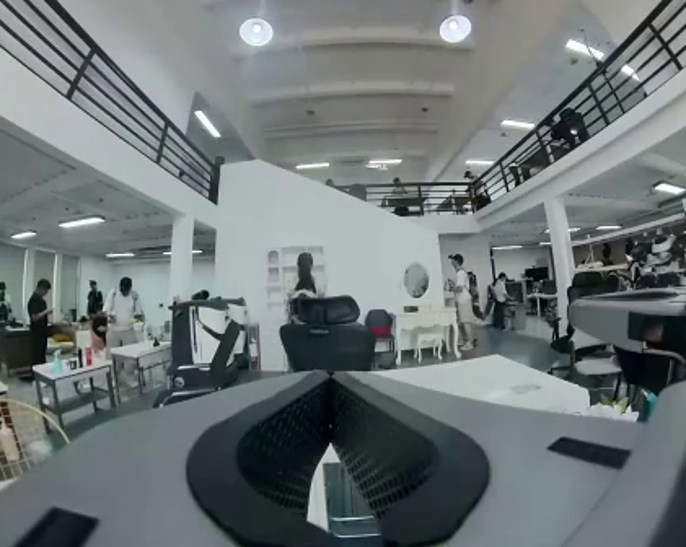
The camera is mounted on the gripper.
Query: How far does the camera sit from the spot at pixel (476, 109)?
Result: 5.0 meters
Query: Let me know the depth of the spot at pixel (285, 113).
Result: 6.0 meters
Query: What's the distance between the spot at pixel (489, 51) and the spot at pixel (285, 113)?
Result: 5.5 meters
